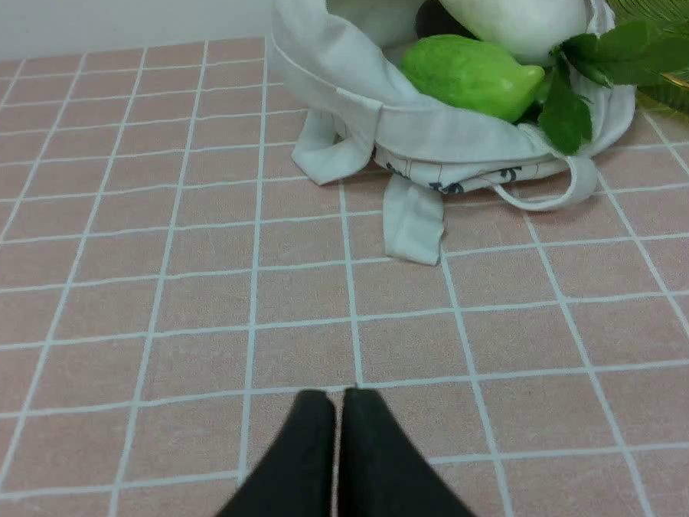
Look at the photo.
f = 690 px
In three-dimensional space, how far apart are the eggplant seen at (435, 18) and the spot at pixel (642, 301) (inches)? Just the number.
9.8
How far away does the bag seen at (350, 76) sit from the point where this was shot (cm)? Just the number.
32.3
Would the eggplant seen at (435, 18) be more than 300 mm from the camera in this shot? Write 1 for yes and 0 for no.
1
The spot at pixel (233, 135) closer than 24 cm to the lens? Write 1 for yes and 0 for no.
0
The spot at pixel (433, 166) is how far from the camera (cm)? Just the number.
34.5
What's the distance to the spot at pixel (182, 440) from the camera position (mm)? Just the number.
275
